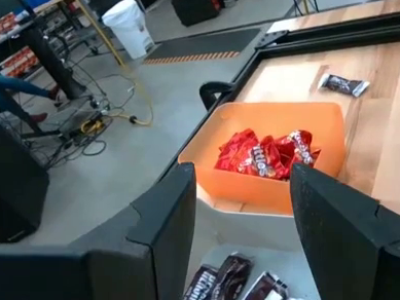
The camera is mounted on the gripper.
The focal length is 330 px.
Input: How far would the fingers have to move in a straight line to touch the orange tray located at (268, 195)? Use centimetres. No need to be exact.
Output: 26
